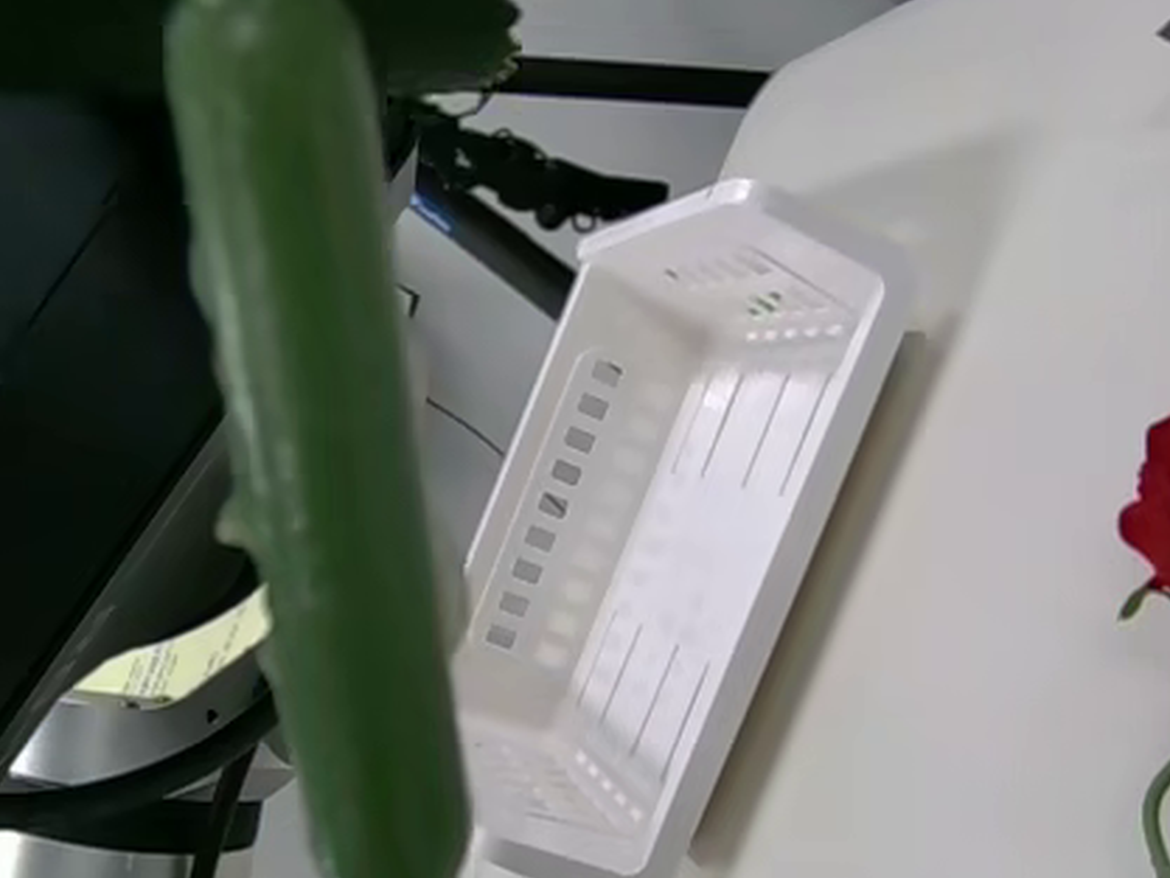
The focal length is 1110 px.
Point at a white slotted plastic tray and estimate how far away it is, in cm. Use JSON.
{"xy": [697, 410], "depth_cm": 75.6}
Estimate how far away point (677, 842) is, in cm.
55.3
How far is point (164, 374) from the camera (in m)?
0.100
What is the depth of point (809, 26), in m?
2.230
